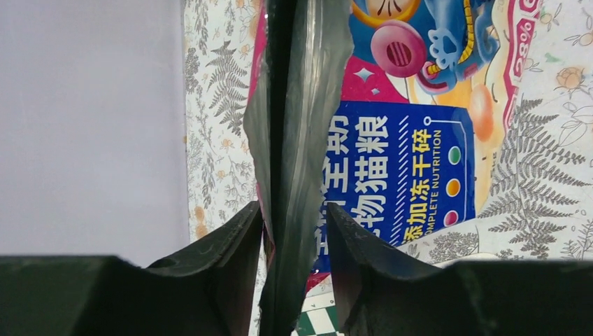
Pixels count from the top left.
The spot at pixel x=473, y=209 to the spot at pixel x=570, y=227, how far, in mm? No need to be exact. 165 millimetres.
The spot at pixel x=226, y=104 to the spot at pixel x=129, y=106, how far, in mm? No need to be exact. 165 millimetres.
The spot at pixel x=553, y=43 to the spot at pixel x=271, y=211, how far, in mm? No need to be exact. 317 millimetres.
delta depth the spot at pixel x=233, y=108 vs the spot at pixel x=553, y=43, in mm? No need to be exact. 230 millimetres.
Which is closer to the camera if you compare the spot at pixel x=271, y=211 and the spot at pixel x=129, y=106? The spot at pixel x=271, y=211.
Let me know the depth of the spot at pixel x=473, y=209. [mm] No need to be exact. 193 millimetres.
Where along the depth axis is the spot at pixel x=570, y=227, counting from the camera, in mm? No need to be exact. 277 millimetres.
Please tell me the depth of the spot at pixel x=226, y=104 as seen from the camera. [mm] No need to be exact. 508 millimetres.
